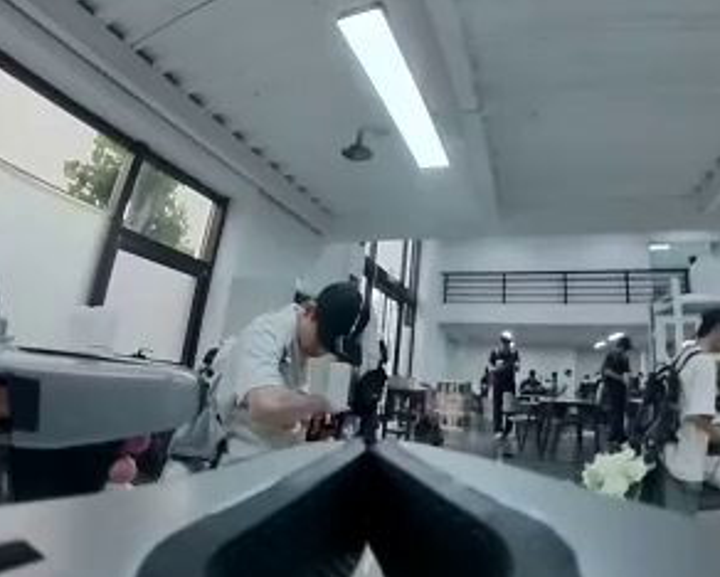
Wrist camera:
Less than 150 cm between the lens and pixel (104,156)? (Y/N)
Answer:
N
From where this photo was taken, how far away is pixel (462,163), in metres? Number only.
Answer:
2.802
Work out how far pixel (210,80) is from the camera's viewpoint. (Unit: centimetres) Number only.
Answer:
213.4
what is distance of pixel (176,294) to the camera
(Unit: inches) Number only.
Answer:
111.9
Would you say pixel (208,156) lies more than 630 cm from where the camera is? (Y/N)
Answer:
N
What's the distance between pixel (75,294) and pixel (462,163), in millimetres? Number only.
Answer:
2967
